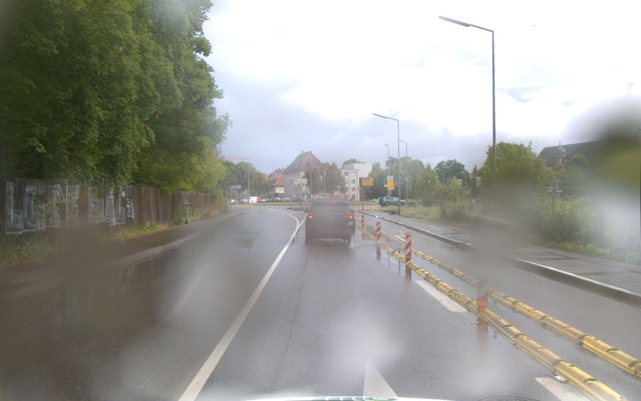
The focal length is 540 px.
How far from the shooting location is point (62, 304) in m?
16.0

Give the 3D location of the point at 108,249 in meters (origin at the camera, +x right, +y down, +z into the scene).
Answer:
(-6.86, 1.58, 17.03)

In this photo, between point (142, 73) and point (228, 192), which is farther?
point (228, 192)

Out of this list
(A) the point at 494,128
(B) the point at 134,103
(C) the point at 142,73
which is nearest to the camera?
(B) the point at 134,103

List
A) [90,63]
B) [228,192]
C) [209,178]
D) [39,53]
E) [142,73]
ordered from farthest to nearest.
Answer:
[228,192] > [209,178] > [142,73] > [90,63] > [39,53]

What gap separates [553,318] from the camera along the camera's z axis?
23.2ft

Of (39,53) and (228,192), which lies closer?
(39,53)

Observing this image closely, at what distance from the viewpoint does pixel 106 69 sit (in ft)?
36.1

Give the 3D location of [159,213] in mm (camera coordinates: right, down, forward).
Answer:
(-8861, 826, 28782)

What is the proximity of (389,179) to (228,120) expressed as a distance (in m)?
30.9

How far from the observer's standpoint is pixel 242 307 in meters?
8.11

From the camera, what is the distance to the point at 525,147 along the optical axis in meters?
39.2

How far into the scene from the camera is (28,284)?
10.0 meters

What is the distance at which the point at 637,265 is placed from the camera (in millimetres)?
12284

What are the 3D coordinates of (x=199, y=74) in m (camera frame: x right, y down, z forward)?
(-4.99, -4.64, 21.29)

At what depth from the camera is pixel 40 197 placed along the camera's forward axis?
14940 mm

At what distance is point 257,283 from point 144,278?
53.4ft

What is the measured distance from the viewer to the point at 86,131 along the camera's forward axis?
11.6 meters

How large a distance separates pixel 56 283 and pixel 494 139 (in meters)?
18.2

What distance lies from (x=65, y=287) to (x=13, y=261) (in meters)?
2.96

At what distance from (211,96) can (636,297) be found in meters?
17.9

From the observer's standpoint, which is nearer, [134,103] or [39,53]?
[39,53]

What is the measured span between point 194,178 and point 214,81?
671 centimetres
